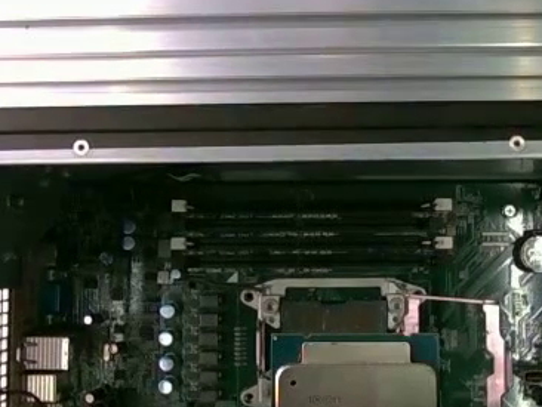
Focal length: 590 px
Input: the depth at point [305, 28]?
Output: Roughly 36.3 centimeters from the viewpoint.
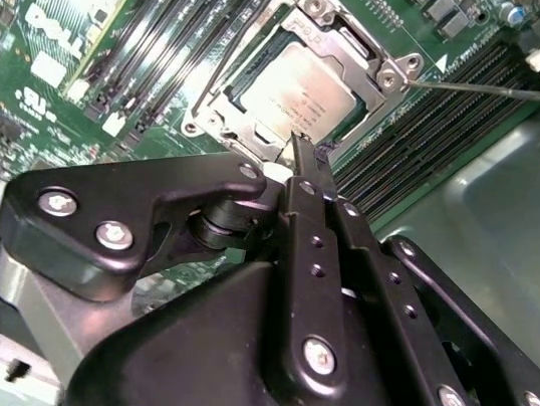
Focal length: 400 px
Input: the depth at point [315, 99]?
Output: Roughly 17.9 centimeters from the viewpoint.
